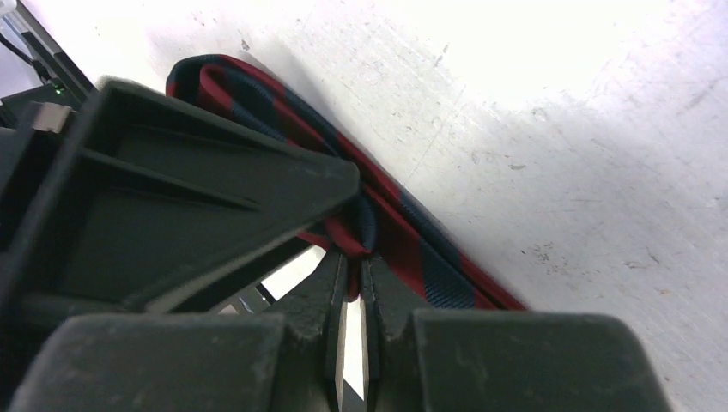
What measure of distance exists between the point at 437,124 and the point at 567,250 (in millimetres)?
51

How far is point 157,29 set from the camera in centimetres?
20.4

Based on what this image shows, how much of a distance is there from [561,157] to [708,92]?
29 millimetres

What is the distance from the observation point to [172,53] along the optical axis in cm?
20.8

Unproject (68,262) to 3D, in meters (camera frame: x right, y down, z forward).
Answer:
(-0.075, 0.014, 0.094)

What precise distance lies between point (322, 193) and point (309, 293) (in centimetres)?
4.0

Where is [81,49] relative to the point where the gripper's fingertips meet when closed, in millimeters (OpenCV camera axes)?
(-249, -159, 183)

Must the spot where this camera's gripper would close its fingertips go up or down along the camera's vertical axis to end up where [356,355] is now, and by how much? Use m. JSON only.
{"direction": "down", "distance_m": 0.087}

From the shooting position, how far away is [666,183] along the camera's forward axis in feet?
0.253

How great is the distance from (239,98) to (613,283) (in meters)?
0.147

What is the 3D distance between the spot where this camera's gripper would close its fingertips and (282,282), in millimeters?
156

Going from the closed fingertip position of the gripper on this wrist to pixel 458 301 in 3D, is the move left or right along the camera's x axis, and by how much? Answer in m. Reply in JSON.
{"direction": "right", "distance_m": 0.037}

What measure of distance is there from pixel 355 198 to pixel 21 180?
98 mm

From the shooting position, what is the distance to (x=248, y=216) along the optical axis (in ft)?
0.371

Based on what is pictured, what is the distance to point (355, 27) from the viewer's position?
111 mm

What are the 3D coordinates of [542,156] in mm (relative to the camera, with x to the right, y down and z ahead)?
(45, -12, 93)

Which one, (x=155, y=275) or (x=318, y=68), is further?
(x=318, y=68)

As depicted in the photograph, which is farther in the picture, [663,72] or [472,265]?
[472,265]

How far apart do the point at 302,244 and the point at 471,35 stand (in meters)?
0.105

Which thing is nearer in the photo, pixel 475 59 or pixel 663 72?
pixel 663 72

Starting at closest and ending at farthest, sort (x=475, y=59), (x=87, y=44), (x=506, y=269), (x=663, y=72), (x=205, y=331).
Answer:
(x=205, y=331), (x=663, y=72), (x=475, y=59), (x=506, y=269), (x=87, y=44)

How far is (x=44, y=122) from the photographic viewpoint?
104mm

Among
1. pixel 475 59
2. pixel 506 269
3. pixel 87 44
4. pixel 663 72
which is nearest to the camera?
pixel 663 72

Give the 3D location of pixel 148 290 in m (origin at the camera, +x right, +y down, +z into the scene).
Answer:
(-0.054, 0.022, 0.095)

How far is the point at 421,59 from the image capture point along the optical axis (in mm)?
102

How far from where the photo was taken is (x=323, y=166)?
0.414 feet

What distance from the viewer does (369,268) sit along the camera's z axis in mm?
114
